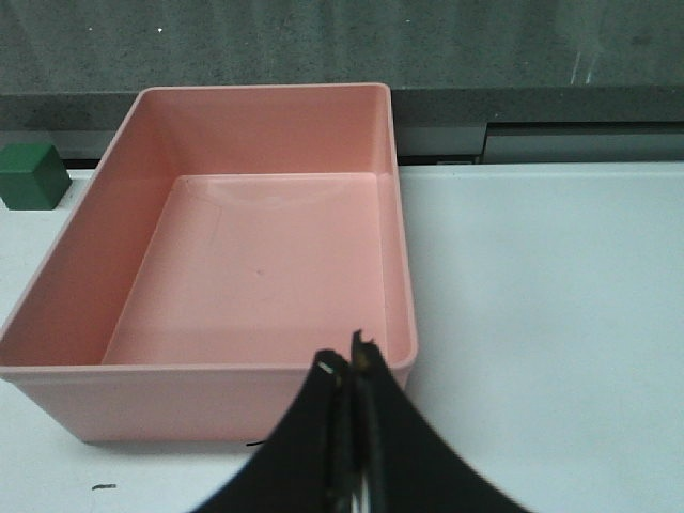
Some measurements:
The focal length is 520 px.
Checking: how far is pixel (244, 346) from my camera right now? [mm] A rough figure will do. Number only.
415

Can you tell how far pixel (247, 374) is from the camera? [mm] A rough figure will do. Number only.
290

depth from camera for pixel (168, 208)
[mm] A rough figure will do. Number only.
538

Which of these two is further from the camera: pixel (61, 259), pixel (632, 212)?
pixel (632, 212)

